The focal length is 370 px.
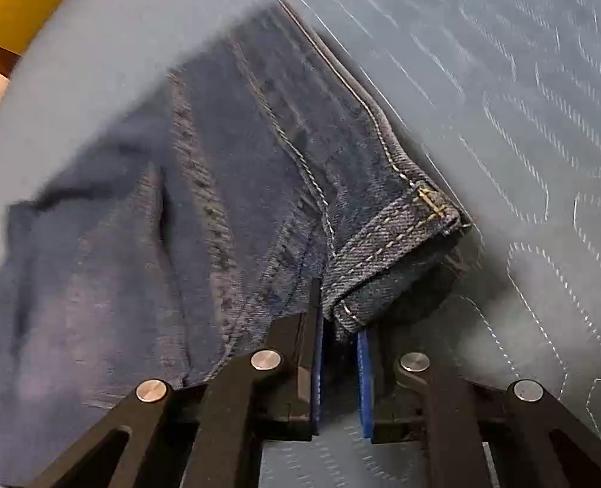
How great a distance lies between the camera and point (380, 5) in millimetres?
191

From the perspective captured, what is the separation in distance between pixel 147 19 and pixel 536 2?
0.399 meters

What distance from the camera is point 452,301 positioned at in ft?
0.442

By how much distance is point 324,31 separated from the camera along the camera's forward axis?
0.204 m

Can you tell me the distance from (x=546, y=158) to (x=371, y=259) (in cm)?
9.5

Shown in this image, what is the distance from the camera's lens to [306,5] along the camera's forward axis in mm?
220

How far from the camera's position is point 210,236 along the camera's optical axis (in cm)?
16.2

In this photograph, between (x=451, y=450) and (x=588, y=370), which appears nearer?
(x=451, y=450)

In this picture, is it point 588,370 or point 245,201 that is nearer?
point 588,370

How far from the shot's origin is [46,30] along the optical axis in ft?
2.380

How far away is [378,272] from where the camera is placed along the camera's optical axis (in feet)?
0.346

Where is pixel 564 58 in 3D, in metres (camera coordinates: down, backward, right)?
(-0.090, -0.130, 0.132)

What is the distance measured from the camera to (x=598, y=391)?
3.79 inches

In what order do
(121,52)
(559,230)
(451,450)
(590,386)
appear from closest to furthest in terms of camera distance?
1. (451,450)
2. (590,386)
3. (559,230)
4. (121,52)

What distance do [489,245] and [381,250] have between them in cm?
5.7

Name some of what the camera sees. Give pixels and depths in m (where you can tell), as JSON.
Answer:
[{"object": "stitched hem", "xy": [394, 233], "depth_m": 0.109}, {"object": "bed cover", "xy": [572, 102], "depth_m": 0.125}, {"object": "pants", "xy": [215, 174]}]

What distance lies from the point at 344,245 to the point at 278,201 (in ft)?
0.135

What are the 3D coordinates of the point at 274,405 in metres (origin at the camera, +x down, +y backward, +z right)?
(0.034, -0.072, -0.006)
